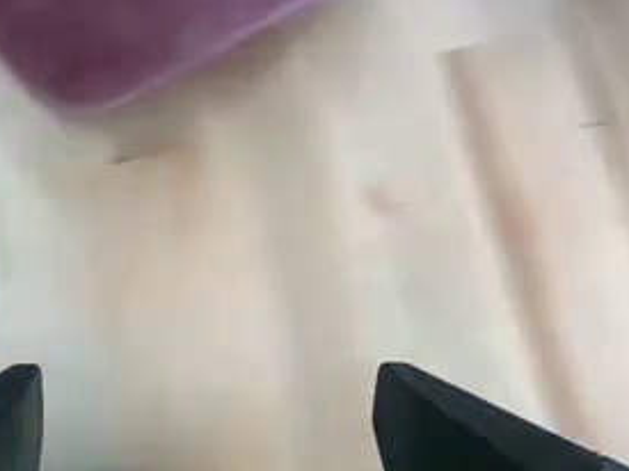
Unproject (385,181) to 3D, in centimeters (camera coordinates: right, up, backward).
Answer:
(2.3, 1.8, -26.8)

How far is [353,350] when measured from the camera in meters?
0.254

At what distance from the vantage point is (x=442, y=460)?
9.1 centimetres

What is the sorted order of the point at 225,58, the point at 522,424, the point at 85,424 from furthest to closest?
the point at 225,58, the point at 85,424, the point at 522,424

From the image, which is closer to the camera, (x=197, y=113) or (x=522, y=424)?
(x=522, y=424)

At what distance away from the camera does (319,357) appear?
252 millimetres

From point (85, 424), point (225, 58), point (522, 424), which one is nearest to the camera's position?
point (522, 424)

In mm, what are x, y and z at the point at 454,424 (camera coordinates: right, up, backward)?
(15, -22, -89)

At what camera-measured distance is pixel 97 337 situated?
0.247 meters

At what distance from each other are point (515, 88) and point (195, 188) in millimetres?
116

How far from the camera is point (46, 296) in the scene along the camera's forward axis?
0.249 m

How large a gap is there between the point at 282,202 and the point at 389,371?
160 mm

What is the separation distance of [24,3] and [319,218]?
0.135 meters

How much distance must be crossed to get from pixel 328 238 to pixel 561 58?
103 millimetres

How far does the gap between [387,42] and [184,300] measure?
117 millimetres

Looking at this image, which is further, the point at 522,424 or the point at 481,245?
the point at 481,245

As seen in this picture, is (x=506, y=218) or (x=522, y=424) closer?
(x=522, y=424)

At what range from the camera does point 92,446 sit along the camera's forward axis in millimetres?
239

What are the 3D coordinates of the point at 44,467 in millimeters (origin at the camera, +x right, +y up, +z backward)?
(-90, -78, -235)

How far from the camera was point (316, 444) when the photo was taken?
246 millimetres

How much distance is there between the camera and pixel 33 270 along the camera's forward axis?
0.251 meters

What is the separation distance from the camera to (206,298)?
0.833ft

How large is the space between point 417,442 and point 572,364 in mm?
177
